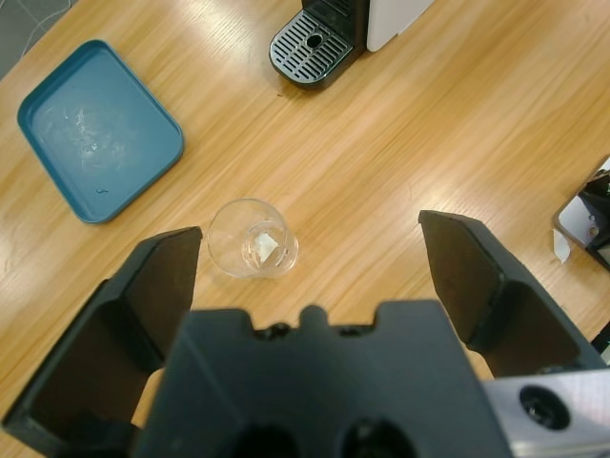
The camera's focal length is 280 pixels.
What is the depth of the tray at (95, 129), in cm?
36.8
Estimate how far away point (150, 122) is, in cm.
36.6
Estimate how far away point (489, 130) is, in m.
0.315
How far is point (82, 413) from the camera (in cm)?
6.1
